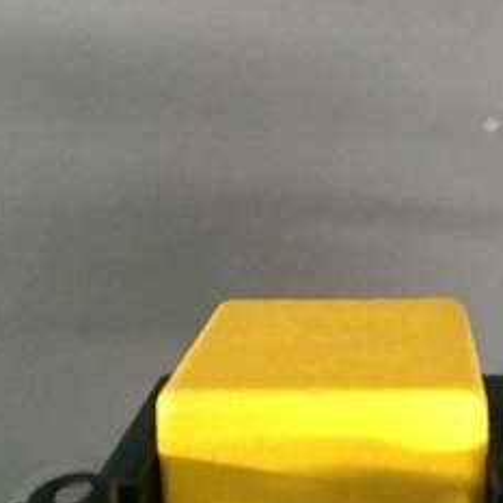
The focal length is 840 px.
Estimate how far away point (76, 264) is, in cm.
31.1
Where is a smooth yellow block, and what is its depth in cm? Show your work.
Pixel: (320, 424)
Opposite edges: (162, 474), (484, 474)
Apparent span = 484 − 162 = 322 px
Physical span ≈ 4.6 cm
Distance = focal length × physical span / apparent span = 840 × 4.6 / 322 = 12.0 cm
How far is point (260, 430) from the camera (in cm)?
11.7
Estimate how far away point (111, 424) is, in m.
0.327
